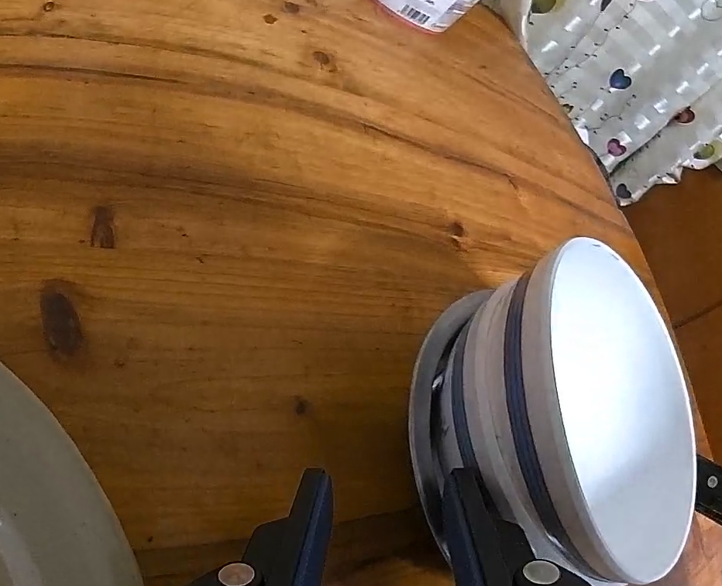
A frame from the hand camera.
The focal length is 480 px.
Looking at this photo, what's the depth of point (346, 162)?
[1] 9.2 inches [2] 5.7 inches
[1] 9.2 inches

Camera distance of point (570, 448)?
[1] 3.8 inches [2] 1.9 inches [3] 14.7 inches [4] 7.5 inches
[1] 3.8 inches

please estimate depth for point (305, 560)
[1] 1.6 inches [2] 3.1 inches
[2] 3.1 inches

Need depth of point (17, 151) from the camera.
[1] 5.7 inches [2] 1.6 inches [3] 0.8 inches [4] 3.0 inches
[1] 5.7 inches

